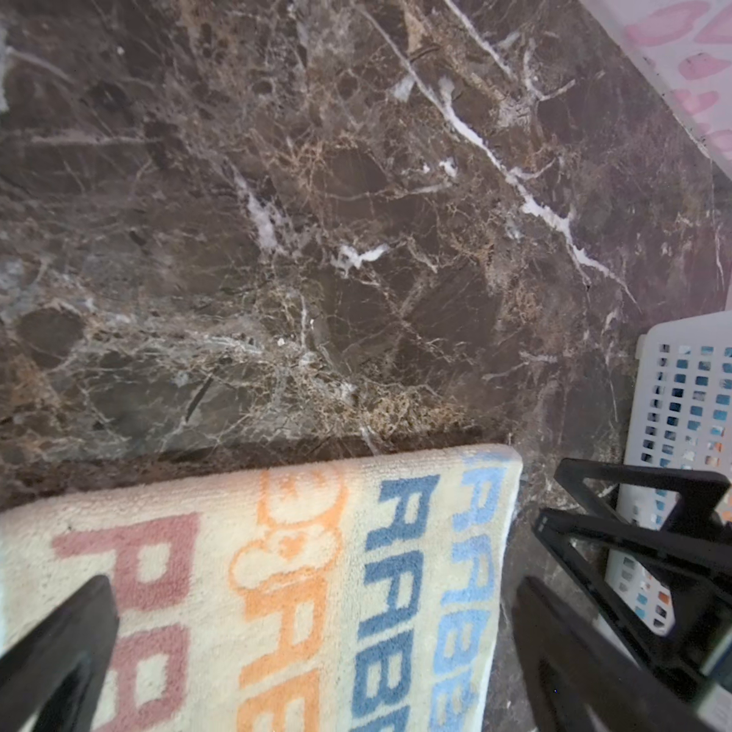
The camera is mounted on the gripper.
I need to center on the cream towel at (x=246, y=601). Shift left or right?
left
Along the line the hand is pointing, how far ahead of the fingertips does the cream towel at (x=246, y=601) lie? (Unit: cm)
4.3
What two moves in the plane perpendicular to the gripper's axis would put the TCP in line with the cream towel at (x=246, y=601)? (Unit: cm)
2.3 left, then 6.1 down
